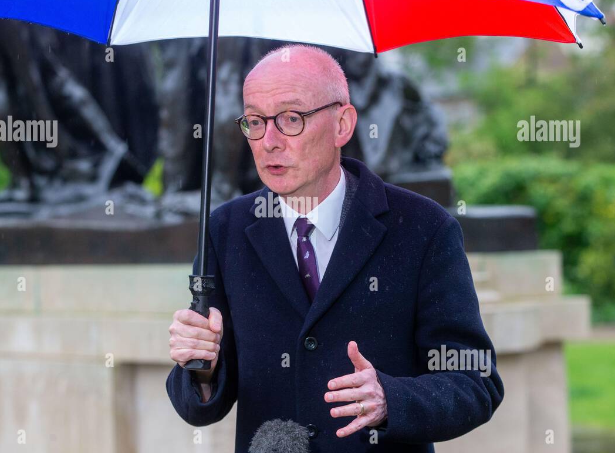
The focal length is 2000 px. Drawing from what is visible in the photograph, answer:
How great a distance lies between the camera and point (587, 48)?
6256 cm

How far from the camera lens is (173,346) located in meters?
4.97

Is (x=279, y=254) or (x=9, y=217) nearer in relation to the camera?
(x=279, y=254)

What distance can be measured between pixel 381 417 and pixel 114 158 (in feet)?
34.2

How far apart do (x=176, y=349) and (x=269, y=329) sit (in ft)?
1.94

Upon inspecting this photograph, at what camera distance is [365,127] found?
13.8 meters

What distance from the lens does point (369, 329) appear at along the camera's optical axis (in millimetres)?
5395

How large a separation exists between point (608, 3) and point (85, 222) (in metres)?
34.5

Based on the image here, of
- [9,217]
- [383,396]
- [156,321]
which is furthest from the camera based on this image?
[9,217]

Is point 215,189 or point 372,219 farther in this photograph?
point 215,189

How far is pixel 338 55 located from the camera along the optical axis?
13.9 meters

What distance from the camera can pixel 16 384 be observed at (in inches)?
520

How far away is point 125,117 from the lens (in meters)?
16.1

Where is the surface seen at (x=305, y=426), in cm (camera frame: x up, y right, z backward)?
(-55, -1, -546)

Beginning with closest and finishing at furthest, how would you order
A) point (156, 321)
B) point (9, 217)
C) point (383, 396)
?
1. point (383, 396)
2. point (156, 321)
3. point (9, 217)

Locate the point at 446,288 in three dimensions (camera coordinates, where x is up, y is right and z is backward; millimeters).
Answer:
(-164, 368, -5277)

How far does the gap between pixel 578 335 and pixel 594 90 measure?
164 ft

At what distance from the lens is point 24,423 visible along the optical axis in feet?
42.4

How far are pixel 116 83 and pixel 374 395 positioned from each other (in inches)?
448

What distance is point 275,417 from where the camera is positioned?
5560 mm

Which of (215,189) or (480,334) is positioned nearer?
(480,334)

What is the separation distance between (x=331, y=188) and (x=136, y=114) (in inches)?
416

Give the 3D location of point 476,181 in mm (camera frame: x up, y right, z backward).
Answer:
(899, 3413, -40355)
